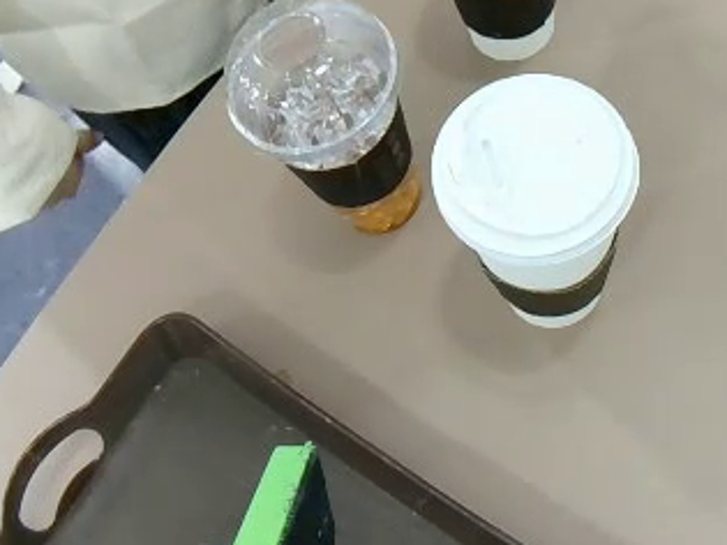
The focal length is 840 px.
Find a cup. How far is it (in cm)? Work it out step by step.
Pixel: (536, 153)
Endpoints: (473, 248), (628, 130)
Size in the image = sqrt((628 - 473)^2 + (248 - 130)^2) = 195 px
True size: about 8.5 cm
Distance = focal length * true size / size in the image = 840 * 8.5 / 195 = 36.6 cm
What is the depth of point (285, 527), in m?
0.11
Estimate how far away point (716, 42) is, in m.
0.55
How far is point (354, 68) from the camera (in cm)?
41.0
